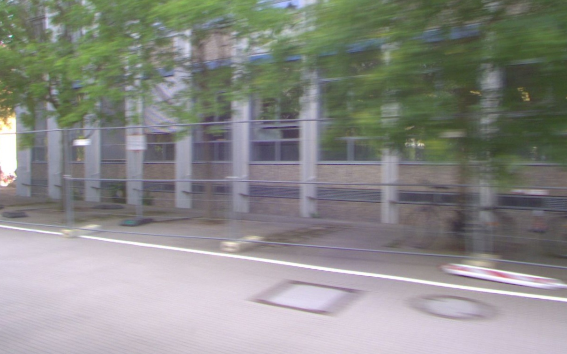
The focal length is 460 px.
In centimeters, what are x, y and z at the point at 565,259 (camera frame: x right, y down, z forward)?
(415, 117, 704)

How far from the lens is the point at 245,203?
16.7 metres

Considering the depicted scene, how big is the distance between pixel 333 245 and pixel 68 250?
4.27 metres

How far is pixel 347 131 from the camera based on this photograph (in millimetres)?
6263

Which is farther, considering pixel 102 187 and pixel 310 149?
pixel 102 187

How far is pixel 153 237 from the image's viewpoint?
27.3 feet

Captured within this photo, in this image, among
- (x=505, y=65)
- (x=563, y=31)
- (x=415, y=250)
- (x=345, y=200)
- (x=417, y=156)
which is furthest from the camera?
(x=345, y=200)

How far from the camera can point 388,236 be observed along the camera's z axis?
29.2 ft

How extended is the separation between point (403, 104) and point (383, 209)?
30.7ft

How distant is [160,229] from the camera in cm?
913

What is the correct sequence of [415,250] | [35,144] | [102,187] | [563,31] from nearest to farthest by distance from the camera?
[563,31] < [415,250] < [35,144] < [102,187]

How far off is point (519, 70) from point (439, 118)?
137cm

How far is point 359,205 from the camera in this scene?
14.7 metres

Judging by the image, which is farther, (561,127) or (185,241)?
(185,241)

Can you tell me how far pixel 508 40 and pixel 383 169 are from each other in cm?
944

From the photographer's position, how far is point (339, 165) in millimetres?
14975

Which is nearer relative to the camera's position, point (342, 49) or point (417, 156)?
point (342, 49)

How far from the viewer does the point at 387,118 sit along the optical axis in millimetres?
5277

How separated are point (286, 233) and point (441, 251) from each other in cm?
288

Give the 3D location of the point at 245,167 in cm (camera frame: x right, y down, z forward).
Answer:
(-139, -35, 1668)

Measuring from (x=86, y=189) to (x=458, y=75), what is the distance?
60.3ft

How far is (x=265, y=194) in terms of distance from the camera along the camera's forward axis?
16.4m

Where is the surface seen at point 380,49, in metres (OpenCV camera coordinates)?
(1.26, -1.60, 6.03)
